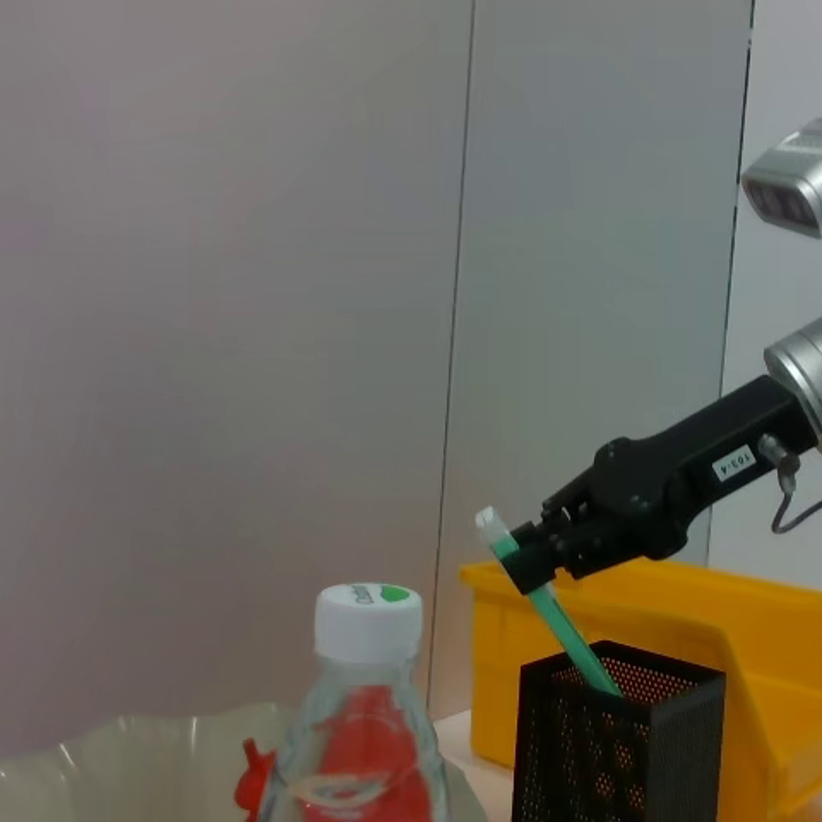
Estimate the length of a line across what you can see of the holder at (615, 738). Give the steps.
Physical size ~ 9.6 cm
Edge pixels: (518, 732), (721, 732)
Size in pixels = 721 - 518 = 203 px
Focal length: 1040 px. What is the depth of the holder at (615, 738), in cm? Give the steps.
Distance = focal length * physical size / size in pixels = 1040 * 9.6 / 203 = 49.2 cm
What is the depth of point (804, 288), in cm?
98.4
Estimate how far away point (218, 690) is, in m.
0.569
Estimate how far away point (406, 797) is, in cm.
30.8
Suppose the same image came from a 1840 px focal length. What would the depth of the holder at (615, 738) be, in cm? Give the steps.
Distance = focal length * physical size / size in pixels = 1840 * 9.6 / 203 = 87.0 cm
